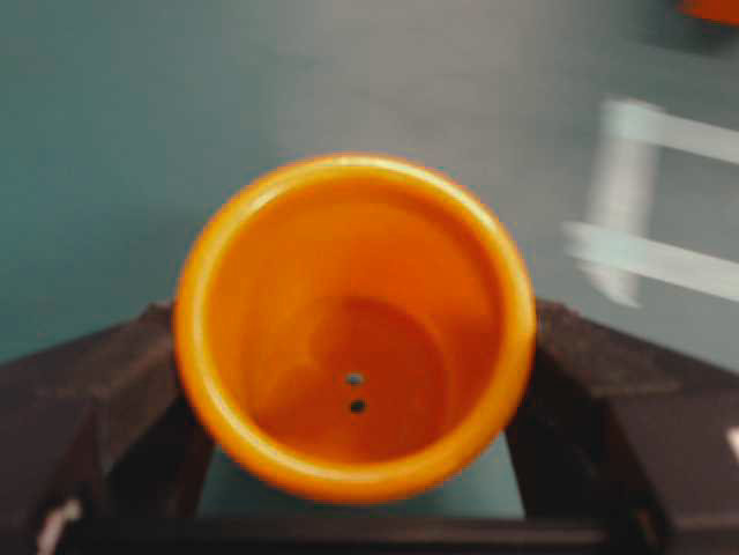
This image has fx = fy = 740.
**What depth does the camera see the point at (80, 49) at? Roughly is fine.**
24 centimeters

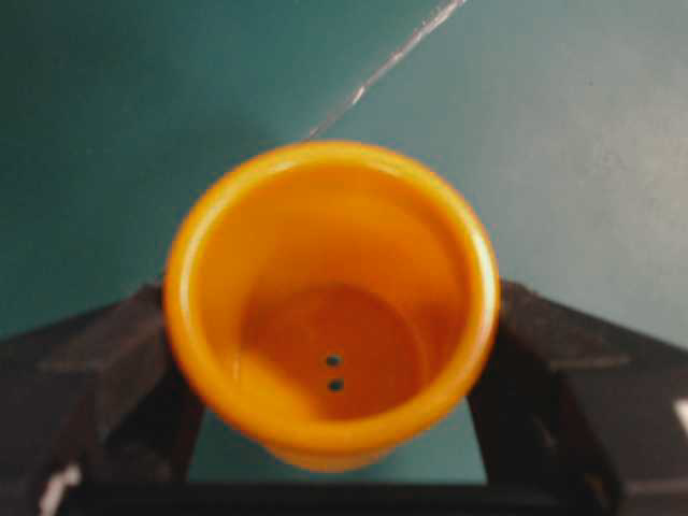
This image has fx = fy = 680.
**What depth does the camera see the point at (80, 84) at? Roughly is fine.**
19 centimeters

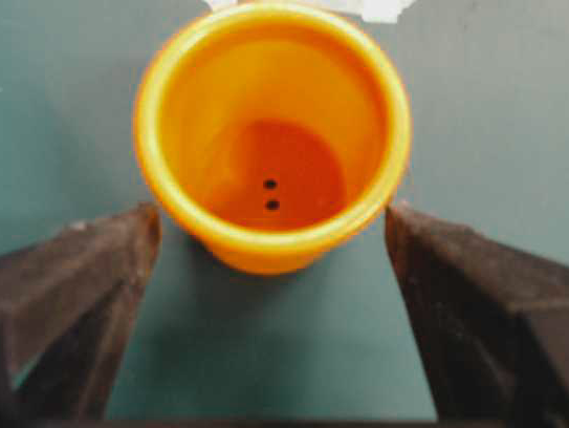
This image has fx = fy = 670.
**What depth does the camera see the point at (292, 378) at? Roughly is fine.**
17 centimeters

